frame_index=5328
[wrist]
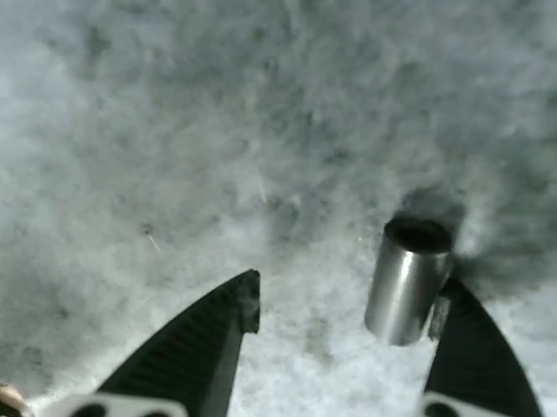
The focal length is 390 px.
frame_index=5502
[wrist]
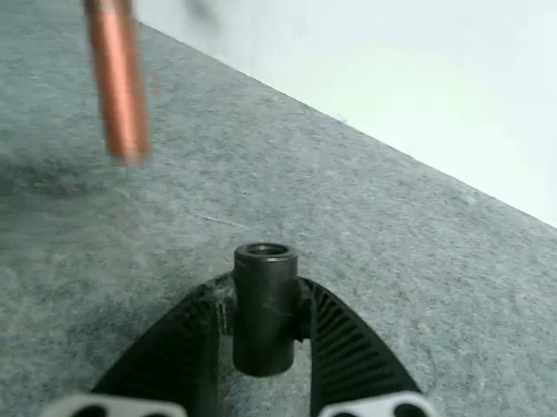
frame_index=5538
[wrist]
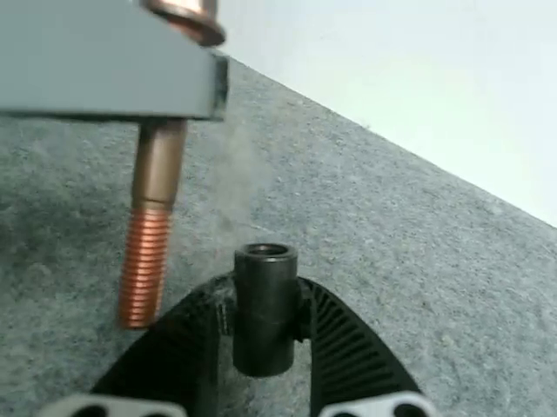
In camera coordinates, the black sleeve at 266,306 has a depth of 4.3 in.
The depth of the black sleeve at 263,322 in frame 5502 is 4.4 in.
